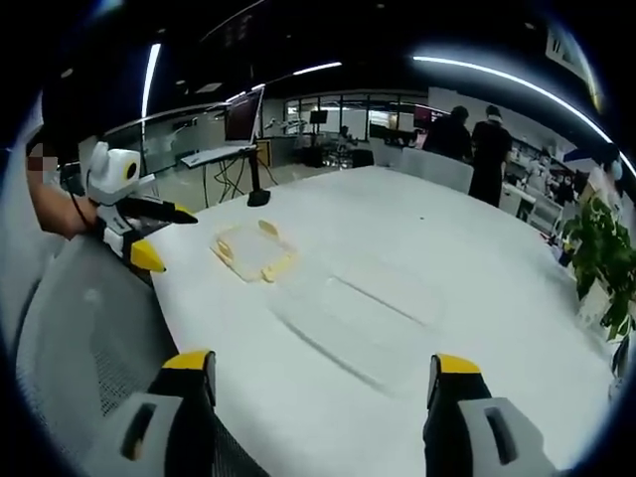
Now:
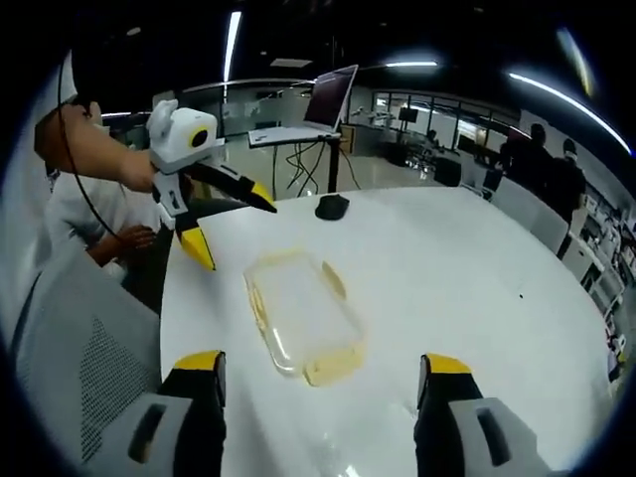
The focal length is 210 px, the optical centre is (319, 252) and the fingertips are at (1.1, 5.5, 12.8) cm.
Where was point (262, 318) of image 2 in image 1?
[230, 257]
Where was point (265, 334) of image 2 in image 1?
[233, 266]
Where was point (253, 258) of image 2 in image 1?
[213, 234]
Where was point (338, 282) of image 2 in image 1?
[272, 228]
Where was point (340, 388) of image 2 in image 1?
[288, 278]
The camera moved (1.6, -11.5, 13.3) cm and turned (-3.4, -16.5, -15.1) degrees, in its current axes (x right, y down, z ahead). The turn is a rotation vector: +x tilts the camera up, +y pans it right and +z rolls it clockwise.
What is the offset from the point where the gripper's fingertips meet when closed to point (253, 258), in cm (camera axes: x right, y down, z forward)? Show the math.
Match in image 1: (213, 234)
Lens distortion: too large to triangulate
Estimated depth ≈ 32.4 cm
Right of the camera ≈ -10.4 cm
Down from the camera ≈ 1.0 cm
Offset = (right, down, depth) − fingertips = (-10.4, 1.0, 32.4) − (1.1, 5.5, 12.8) = (-11.5, -4.5, 19.6) cm
Between the fingers? no
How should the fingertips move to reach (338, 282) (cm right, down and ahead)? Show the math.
Match in image 1: (272, 228)
Lens distortion: small
With the camera's turn undone = (272, 228) rotated by (3.4, 16.5, 15.1) degrees = (342, 212)
Disparity in y = 212 − 282 = -70 px
Pixels from centre = 212 − 252 = -40 px
Depth = (focal length × move down − pixels from centre × move ahead) / disparity = (210 × (-11.5) − (-40) × 13.3) / (-70) = (-2415 − (-532)) / (-70) = -1883 / (-70) = 26.9 cm
Right of the camera = (x − centre x) × depth / focal length = (338 − 319) × 26.9 / 210 = 2.4 cm
Down from the camera = (y − centre y) × depth / focal length = (282 − 252) × 26.9 / 210 = 3.8 cm
Offset = (right, down, depth) − fingertips = (2.4, 3.8, 26.9) − (1.1, 5.5, 12.8) = (1.3, -1.7, 14.1) cm
Between the fingers? no
